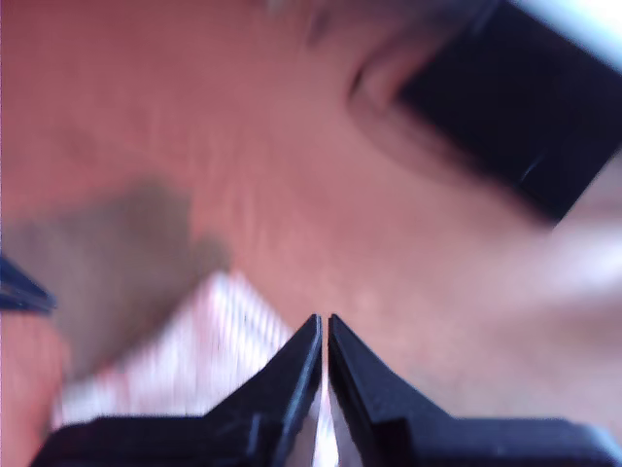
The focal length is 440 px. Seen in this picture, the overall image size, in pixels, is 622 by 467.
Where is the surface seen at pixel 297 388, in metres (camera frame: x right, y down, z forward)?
(-0.004, 0.030, 0.088)

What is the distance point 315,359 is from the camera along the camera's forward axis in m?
0.10

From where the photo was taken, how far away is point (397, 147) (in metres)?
0.38

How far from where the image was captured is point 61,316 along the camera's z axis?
312mm

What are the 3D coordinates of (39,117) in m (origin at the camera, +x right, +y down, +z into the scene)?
(-0.233, -0.100, 0.370)

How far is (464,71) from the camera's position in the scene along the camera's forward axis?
1.340ft

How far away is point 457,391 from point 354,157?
200 mm

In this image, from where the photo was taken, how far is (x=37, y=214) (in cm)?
33.9

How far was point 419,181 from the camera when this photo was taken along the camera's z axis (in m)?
0.37

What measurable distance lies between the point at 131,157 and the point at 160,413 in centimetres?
20.2

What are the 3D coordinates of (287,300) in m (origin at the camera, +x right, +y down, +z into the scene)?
(-0.023, 0.048, 0.327)

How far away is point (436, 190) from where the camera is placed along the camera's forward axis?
37.0 centimetres

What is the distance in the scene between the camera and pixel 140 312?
1.037ft

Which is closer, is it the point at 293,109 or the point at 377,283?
the point at 377,283

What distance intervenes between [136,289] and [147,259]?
24 mm

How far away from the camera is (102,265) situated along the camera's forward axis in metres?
0.33

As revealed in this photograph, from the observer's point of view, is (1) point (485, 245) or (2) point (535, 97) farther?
(2) point (535, 97)

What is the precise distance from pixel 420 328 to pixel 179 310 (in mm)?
176

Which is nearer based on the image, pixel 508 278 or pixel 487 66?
pixel 508 278

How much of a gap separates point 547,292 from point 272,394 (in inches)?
12.51

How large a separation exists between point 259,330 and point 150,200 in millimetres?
139
